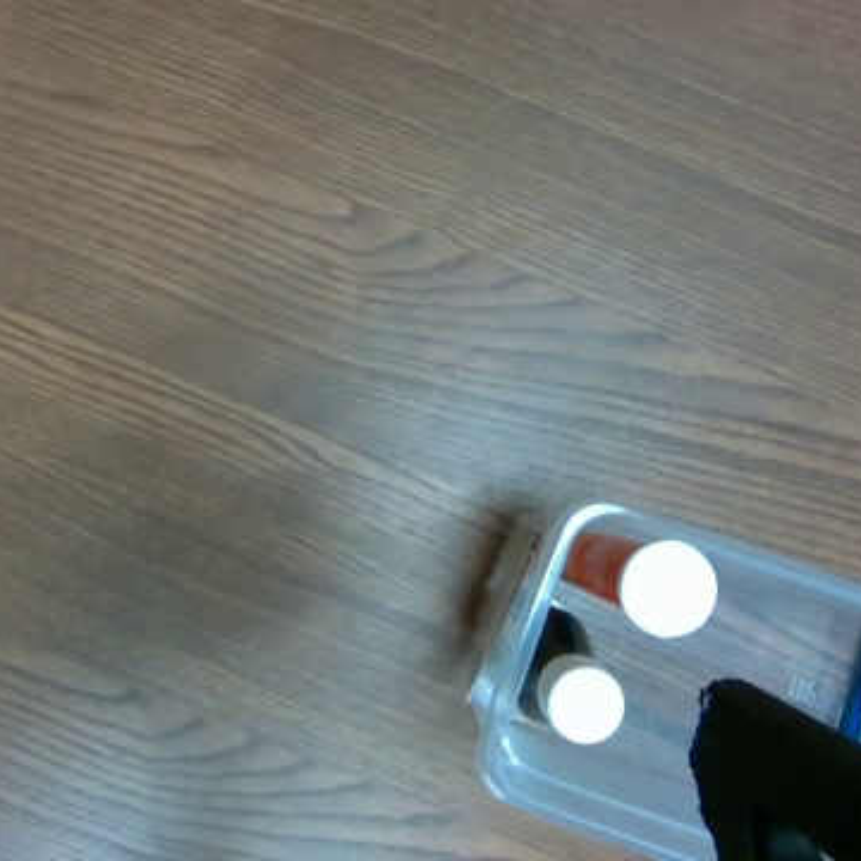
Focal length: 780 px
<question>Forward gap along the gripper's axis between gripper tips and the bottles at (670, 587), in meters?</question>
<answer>0.15 m.</answer>
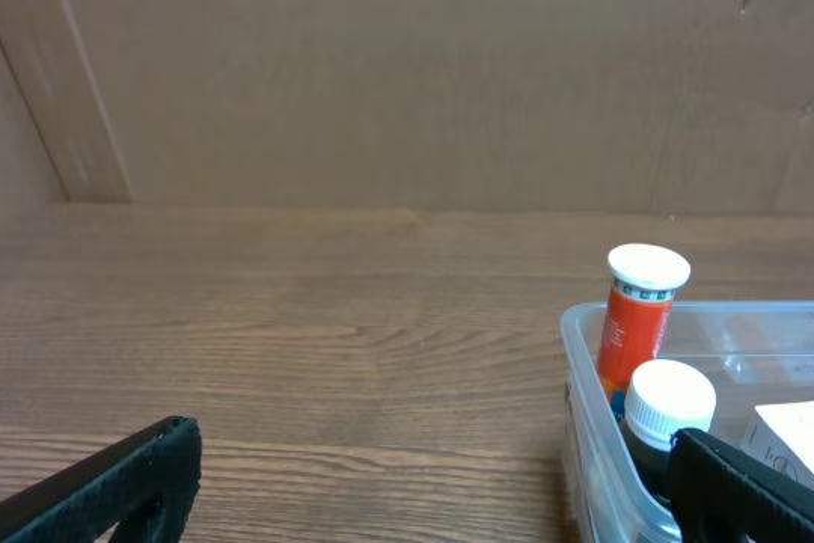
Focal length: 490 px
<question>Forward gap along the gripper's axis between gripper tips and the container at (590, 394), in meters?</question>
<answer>0.09 m.</answer>
